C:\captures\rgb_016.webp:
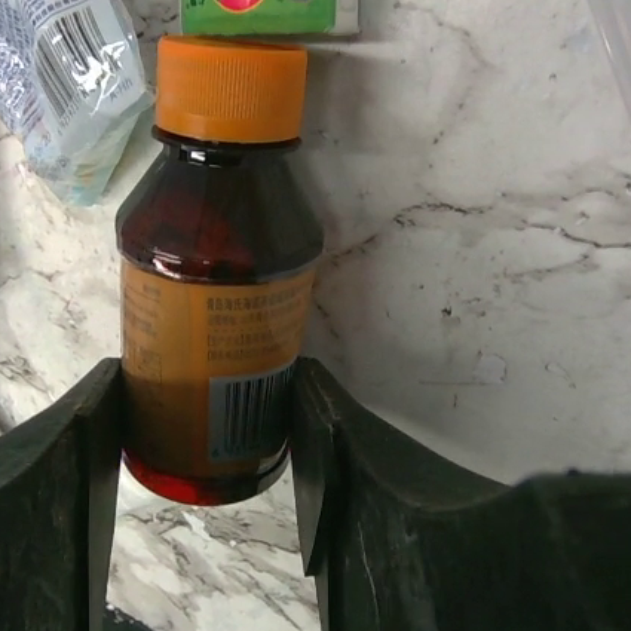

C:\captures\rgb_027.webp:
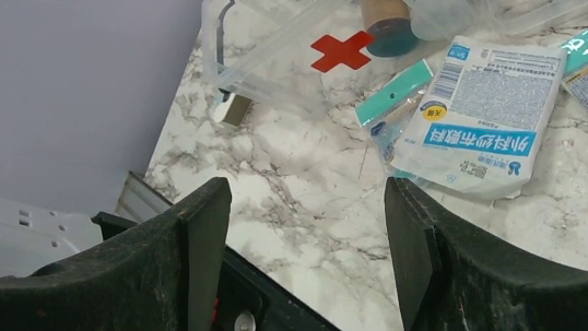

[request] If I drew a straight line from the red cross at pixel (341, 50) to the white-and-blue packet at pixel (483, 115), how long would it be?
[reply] 117 millimetres
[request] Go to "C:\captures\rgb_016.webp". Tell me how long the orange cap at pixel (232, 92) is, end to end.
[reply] 27 millimetres
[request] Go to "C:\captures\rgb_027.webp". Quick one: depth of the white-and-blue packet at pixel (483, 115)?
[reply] 297 millimetres
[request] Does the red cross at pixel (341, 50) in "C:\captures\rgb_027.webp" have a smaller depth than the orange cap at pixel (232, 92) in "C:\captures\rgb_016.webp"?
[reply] no
